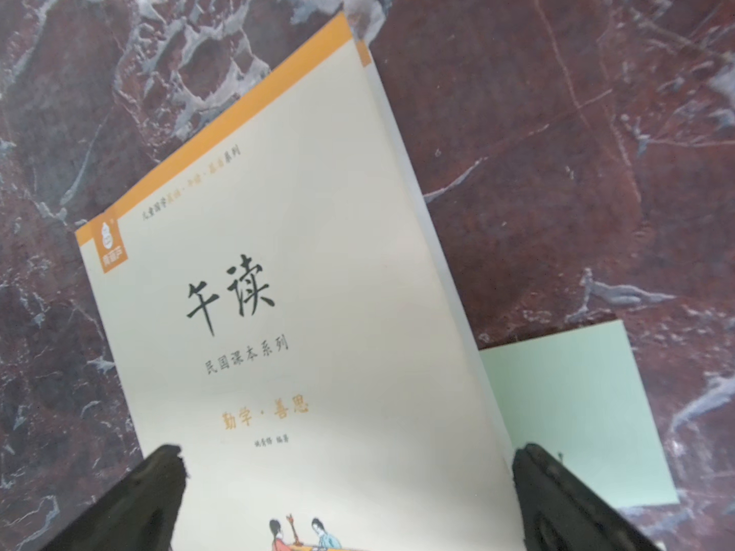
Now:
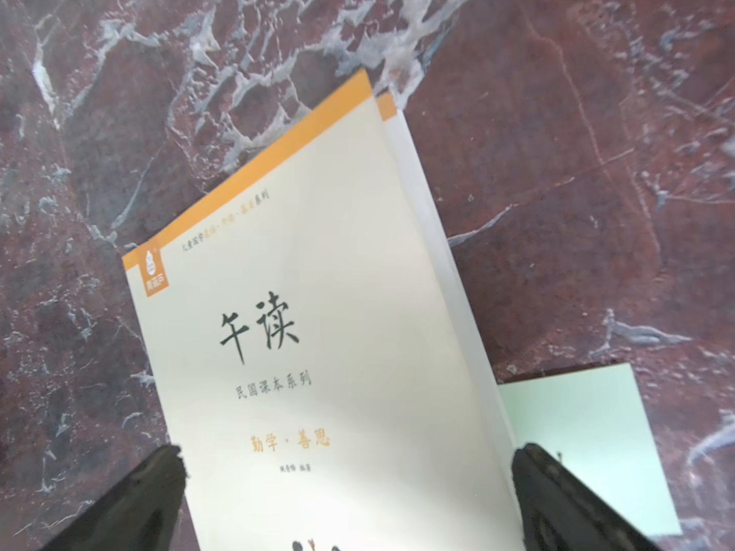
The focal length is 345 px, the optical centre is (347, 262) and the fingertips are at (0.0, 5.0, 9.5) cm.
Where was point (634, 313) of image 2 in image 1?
[613, 271]
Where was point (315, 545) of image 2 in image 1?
[293, 520]
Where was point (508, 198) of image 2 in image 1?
[478, 151]
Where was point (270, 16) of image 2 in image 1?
out of view
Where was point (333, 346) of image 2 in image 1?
[312, 312]
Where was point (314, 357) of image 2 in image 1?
[291, 321]
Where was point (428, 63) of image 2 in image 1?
[389, 4]
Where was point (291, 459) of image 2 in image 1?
[267, 432]
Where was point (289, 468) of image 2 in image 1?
[264, 442]
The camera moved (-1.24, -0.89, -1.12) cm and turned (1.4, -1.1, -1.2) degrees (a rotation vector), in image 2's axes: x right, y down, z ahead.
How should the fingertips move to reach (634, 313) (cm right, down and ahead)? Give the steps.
Same point in image 1: (613, 271)
Lens distortion: small, but non-square pixels can throw off triangulation
Estimated depth ≈ 11.3 cm
Right of the camera ≈ 9.4 cm
Down from the camera ≈ 1.5 cm
From the fingertips = (right, down, depth) − fingertips = (9.4, 1.5, 11.3) − (0.0, 5.0, 9.5) = (9.4, -3.5, 1.8) cm
If I closed now, would that point be between the fingertips? no
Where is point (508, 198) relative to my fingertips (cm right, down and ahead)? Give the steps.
Same point in image 1: (478, 151)
Lens distortion: small
With the camera's turn undone = (478, 151) rotated by (-1.4, 1.1, 1.2) degrees = (487, 162)
Shift in y = 162 − 198 = -36 px
Pixels from centre = 162 − 262 = -100 px
Depth = (focal length × move down − pixels from centre × move ahead) / shift = (345 × (-0.89) − (-100) × (-1.12)) / (-36) = (-307.05 − 112) / (-36) = -419.05 / (-36) = 11.6 cm
Right of the camera ≈ 5.4 cm
Down from the camera ≈ -2.0 cm
From the fingertips = (right, down, depth) − fingertips = (5.4, -2.0, 11.6) − (0.0, 5.0, 9.5) = (5.4, -7.0, 2.1) cm
If I closed now, would that point be between the fingertips? no
